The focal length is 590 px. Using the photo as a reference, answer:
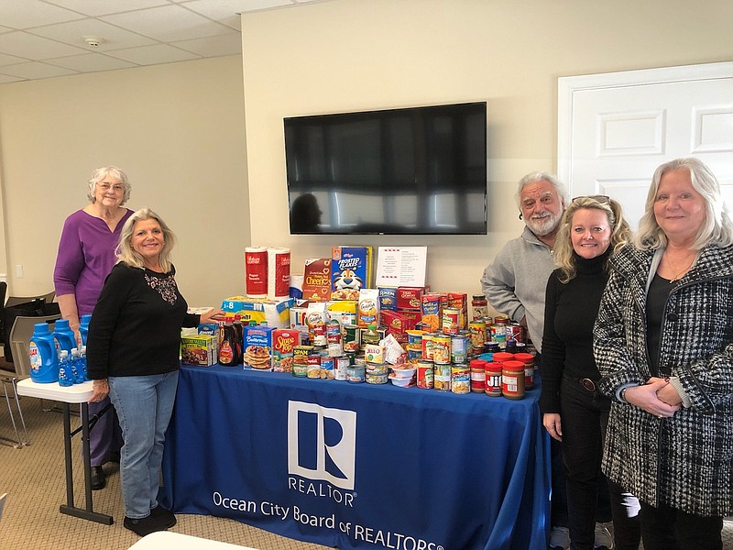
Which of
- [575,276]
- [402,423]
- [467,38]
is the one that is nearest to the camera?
[575,276]

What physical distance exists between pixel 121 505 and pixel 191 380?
2.57 feet

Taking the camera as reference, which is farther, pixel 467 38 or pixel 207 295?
pixel 207 295

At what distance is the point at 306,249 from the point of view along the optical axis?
3.62 m

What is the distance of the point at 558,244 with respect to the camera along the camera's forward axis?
2090 millimetres

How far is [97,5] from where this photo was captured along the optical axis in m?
3.27

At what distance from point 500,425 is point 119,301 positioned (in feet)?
5.30

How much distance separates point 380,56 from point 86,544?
9.16 feet

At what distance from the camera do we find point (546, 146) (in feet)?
9.88

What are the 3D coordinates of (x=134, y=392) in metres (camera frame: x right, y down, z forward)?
(-1.00, 0.51, 2.56)

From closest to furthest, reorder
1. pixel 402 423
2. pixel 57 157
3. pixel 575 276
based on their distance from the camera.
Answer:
1. pixel 575 276
2. pixel 402 423
3. pixel 57 157

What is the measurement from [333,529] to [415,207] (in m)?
1.67

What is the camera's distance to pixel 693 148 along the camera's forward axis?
276 cm

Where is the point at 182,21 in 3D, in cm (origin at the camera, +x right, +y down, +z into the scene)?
(-110, -152, 357)

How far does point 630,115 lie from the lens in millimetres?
2844

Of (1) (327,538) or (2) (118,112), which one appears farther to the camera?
(2) (118,112)

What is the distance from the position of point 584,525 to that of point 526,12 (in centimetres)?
235

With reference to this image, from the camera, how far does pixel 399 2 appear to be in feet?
10.4

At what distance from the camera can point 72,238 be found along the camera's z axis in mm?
3055

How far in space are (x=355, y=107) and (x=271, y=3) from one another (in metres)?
0.75

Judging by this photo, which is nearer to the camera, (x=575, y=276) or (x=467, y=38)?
(x=575, y=276)

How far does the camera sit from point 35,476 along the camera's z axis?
10.9 ft

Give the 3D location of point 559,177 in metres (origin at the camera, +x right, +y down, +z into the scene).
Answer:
(0.97, -0.49, 2.99)
